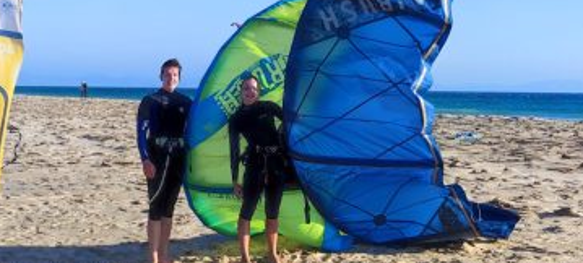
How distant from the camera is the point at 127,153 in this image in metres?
15.0

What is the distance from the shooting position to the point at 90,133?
19576 millimetres

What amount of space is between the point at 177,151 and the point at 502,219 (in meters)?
3.11

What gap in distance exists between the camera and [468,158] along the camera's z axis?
48.5 ft

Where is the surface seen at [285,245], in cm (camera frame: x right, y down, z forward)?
(-6, 100, 725)

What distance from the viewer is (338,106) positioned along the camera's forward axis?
22.6 ft

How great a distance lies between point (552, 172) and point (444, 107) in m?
42.3

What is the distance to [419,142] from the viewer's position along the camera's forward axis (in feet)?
23.0

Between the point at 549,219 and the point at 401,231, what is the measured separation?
219 centimetres

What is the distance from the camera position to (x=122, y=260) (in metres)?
6.73

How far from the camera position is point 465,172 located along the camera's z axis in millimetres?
12568

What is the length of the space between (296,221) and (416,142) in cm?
124

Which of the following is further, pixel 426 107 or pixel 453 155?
pixel 453 155

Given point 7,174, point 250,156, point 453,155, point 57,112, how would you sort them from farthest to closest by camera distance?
1. point 57,112
2. point 453,155
3. point 7,174
4. point 250,156

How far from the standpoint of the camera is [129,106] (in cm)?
3854

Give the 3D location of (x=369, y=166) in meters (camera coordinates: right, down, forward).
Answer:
(0.66, 0.29, 7.03)

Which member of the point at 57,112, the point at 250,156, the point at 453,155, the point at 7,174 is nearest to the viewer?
the point at 250,156

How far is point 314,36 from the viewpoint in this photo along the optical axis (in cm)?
679

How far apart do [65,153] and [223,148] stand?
8.46m

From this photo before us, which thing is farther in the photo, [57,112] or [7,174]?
[57,112]

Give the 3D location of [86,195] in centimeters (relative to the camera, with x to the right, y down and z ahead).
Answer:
(-249, 77, 1001)

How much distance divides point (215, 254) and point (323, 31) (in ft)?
6.82

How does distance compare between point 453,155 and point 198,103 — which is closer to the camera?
point 198,103
